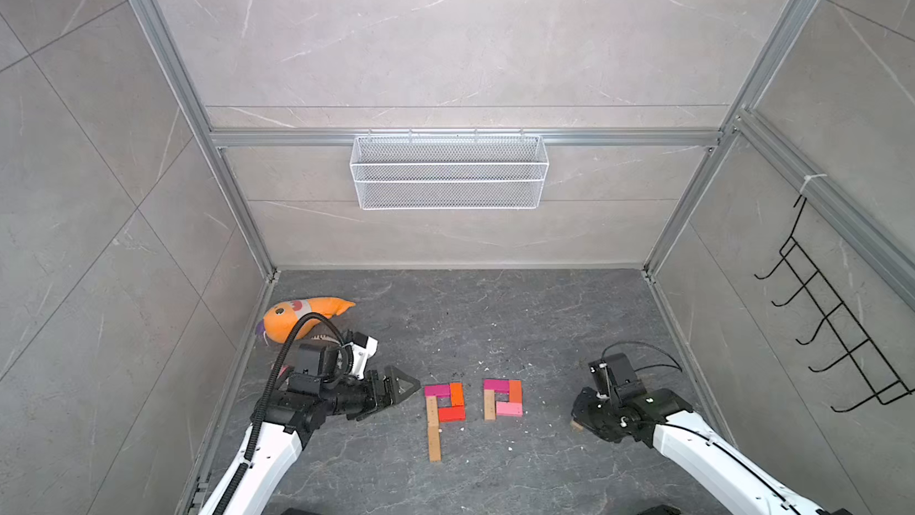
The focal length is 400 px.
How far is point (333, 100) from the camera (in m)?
0.883
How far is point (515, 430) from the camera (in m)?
0.912
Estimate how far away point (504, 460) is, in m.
0.867
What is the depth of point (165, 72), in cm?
80.8
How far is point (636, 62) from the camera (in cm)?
83.2
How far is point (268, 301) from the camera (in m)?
1.181
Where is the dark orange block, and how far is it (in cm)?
(515, 389), 96.5 cm
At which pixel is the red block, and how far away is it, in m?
(455, 412), 0.934 m
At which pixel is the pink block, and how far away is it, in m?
(503, 409), 0.928 m
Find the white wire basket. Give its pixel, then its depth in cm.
(426, 180), 95.2 cm
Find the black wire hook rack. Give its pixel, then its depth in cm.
(810, 278), 73.7 cm
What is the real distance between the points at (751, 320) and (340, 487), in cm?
96.4
